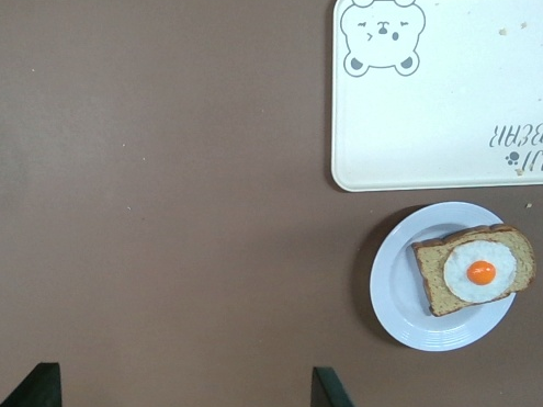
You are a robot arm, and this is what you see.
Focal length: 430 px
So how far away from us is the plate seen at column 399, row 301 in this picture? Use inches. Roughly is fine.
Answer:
Close to 24 inches.
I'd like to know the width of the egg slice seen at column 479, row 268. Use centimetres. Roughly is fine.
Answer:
Close to 10 centimetres.
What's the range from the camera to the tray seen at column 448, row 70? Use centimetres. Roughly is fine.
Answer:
Looks like 58 centimetres.
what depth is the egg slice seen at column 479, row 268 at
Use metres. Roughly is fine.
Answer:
It's roughly 0.57 metres from the lens.
